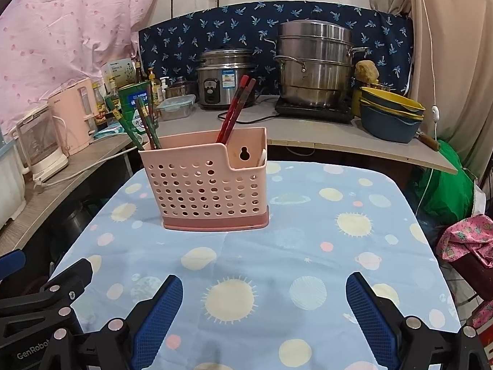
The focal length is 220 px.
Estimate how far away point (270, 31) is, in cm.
78.1
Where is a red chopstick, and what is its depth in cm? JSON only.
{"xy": [244, 80], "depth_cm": 28.0}
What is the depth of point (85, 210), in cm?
54.9
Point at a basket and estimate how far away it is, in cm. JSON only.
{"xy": [206, 184], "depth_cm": 30.5}
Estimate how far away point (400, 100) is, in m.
0.633
